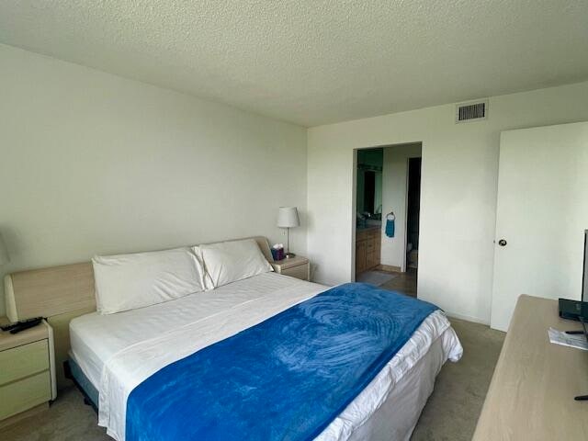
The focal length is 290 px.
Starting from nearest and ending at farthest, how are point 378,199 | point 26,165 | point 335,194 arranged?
point 26,165 → point 335,194 → point 378,199

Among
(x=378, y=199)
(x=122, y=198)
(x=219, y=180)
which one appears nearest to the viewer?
(x=122, y=198)

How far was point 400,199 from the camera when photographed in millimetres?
5391

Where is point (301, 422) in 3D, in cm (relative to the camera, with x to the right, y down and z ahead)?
(3, 76, 110)

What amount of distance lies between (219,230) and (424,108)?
9.27 feet

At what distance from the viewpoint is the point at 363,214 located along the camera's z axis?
240 inches

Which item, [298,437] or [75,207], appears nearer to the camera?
[298,437]

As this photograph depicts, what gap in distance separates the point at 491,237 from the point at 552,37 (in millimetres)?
1940

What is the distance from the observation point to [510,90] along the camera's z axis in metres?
2.91

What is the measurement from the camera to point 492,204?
3170 millimetres

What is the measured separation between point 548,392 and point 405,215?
4.56m

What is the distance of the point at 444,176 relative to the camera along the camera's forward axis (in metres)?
3.46

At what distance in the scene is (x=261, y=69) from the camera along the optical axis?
2389mm

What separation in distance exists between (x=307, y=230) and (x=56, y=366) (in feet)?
11.0

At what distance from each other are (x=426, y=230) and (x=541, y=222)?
110cm

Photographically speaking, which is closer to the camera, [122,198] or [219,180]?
[122,198]

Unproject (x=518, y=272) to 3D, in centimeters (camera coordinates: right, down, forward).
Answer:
(225, 52, 294)

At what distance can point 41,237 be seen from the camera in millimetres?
2215

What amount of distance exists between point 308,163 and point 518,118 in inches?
104

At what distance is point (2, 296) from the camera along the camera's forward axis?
2074 millimetres

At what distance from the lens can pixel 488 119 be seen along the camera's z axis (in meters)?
3.12

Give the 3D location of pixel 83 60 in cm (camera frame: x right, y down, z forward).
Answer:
(-162, -123, 225)

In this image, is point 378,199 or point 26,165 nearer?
point 26,165
